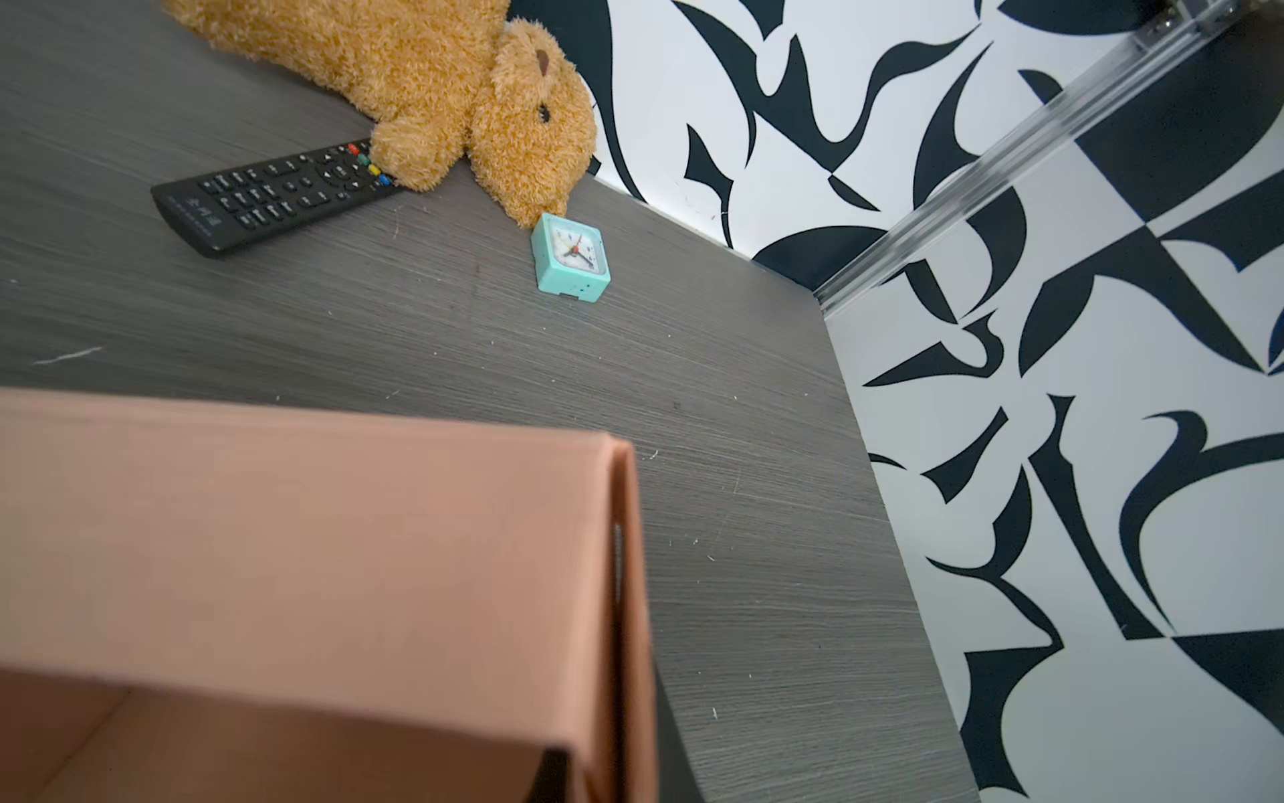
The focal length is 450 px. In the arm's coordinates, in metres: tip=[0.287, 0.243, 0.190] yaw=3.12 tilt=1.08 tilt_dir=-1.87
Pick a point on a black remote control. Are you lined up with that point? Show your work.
Black remote control: pixel (234, 207)
Spot straight below the gripper: (450, 686)
Offset right in the picture ≈ -0.167 m
Offset up in the picture ≈ 0.227 m
Picture right, in the arm's axes = (cos(yaw), sin(yaw)) = (cos(3.12), sin(3.12)) = (-1.000, 0.022)
Picture up, in the arm's axes = (-sin(yaw), cos(yaw)) = (-0.022, -1.000)
Move = offset right × picture right + offset up × picture up = -0.167 × (-1.000, 0.022) + 0.227 × (-0.022, -1.000) = (0.162, -0.231) m
New position = tip + move = (0.287, 0.243) + (0.162, -0.231) = (0.449, 0.012) m
Length of the move = √(0.162² + (-0.231)²) = 0.282 m
Lined up (within 0.02 m)? 0.282 ≥ 0.02, so no
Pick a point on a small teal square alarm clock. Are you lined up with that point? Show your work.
Small teal square alarm clock: pixel (572, 272)
Spot straight below the gripper: (450, 686)
Offset right in the picture ≈ 0.047 m
Offset up in the picture ≈ 0.285 m
Picture right, in the arm's axes = (cos(yaw), sin(yaw)) = (cos(3.12), sin(3.12)) = (-1.000, 0.022)
Picture up, in the arm's axes = (-sin(yaw), cos(yaw)) = (-0.022, -1.000)
Move = offset right × picture right + offset up × picture up = 0.047 × (-1.000, 0.022) + 0.285 × (-0.022, -1.000) = (-0.053, -0.284) m
New position = tip + move = (0.287, 0.243) + (-0.053, -0.284) = (0.234, -0.041) m
Length of the move = √((-0.053)² + (-0.284)²) = 0.289 m
Lined up (within 0.02 m)? 0.289 ≥ 0.02, so no
